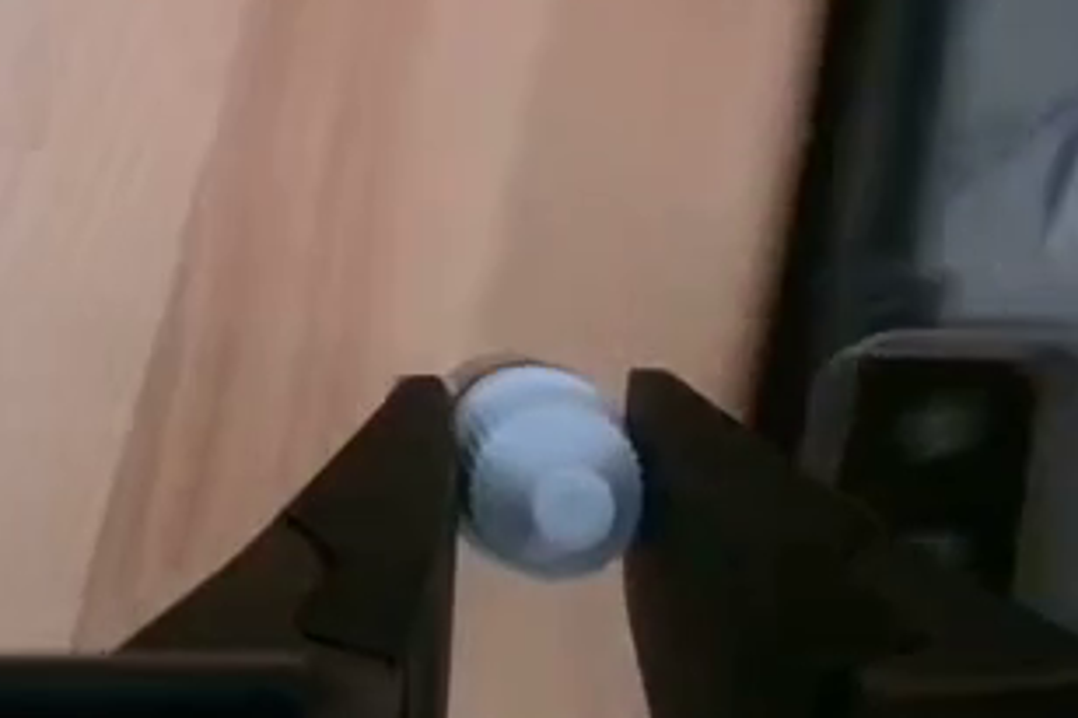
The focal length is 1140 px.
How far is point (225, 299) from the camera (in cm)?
16.8
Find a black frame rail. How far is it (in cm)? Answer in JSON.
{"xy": [876, 47], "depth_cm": 20.6}
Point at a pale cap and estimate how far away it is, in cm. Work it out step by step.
Pixel: (544, 464)
Edge pixels: (543, 367), (558, 576)
Apparent size = √((558 − 543)² + (576 − 367)²) = 210 px
Actual size ≈ 1.7 cm
Distance from the camera = focal length × actual size / apparent size = 1140 × 1.7 / 210 = 9.2 cm
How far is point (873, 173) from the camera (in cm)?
20.0
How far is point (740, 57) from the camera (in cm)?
20.2
